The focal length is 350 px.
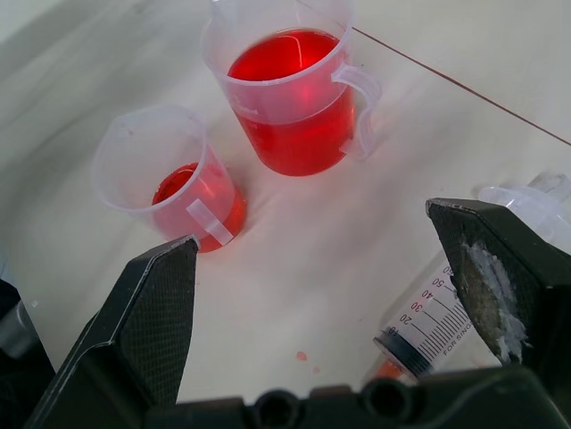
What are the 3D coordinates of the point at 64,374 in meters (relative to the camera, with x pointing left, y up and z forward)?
(0.034, -0.026, 0.055)

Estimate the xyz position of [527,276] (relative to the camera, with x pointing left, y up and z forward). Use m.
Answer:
(-0.043, -0.011, 0.061)

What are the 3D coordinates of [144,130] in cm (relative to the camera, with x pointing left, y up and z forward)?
(9.0, 5.6, 23.2)

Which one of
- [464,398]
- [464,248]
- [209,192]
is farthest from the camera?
[209,192]

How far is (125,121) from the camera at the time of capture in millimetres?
223

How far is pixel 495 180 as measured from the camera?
241 mm

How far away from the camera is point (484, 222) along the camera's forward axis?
0.239 ft

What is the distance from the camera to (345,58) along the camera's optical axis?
0.203m

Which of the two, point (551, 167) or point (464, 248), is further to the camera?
point (551, 167)

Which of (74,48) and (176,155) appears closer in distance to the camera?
(176,155)

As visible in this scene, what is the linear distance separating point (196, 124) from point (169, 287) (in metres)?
0.170

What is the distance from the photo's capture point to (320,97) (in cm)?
20.9

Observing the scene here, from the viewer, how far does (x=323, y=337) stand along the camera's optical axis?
0.223m

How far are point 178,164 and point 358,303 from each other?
16.2cm

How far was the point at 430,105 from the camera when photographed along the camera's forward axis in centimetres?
27.6

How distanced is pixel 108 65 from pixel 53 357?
292 mm

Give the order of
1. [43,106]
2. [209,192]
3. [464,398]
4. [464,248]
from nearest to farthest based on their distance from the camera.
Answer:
1. [464,398]
2. [464,248]
3. [209,192]
4. [43,106]

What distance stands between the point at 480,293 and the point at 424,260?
163 mm

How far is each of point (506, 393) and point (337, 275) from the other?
19.3cm

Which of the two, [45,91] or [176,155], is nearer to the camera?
[176,155]

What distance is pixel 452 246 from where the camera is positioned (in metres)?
0.088

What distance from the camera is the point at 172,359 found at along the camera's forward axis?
0.075 metres

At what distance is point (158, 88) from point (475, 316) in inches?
13.84
